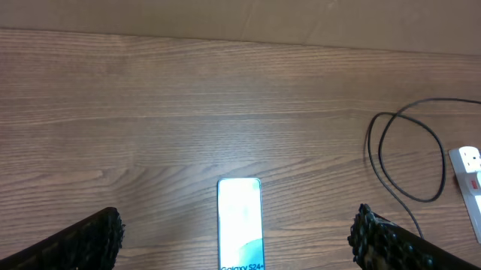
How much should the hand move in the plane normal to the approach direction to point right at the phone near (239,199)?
0.3 cm left, 21.3 cm down
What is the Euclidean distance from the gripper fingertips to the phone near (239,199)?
Roughly 33.5 cm
